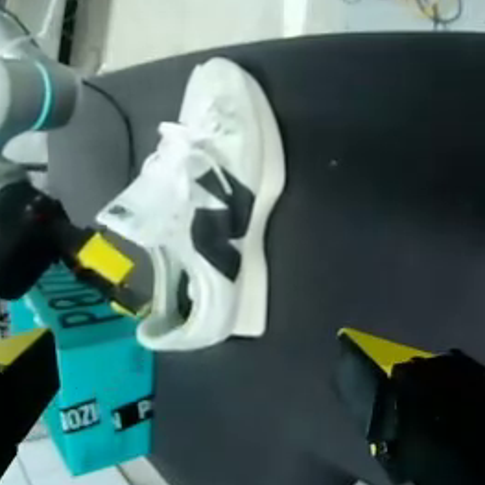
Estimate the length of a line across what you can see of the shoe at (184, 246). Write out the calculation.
Physical size ≈ 28.3 cm
Opposite edges: (171, 349), (210, 59)
Size in pixels = √((210 - 171)² + (349 - 59)²) = 293 px
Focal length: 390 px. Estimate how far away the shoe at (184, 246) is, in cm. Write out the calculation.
Depth = focal length · physical size / size in pixels = 390 · 28.3 / 293 = 37.7 cm
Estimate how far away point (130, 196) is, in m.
0.353
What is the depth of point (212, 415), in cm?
45.4
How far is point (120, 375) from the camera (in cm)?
53.9
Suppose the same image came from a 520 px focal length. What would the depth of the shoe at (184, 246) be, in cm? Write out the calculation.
Depth = focal length · physical size / size in pixels = 520 · 28.3 / 293 = 50.2 cm
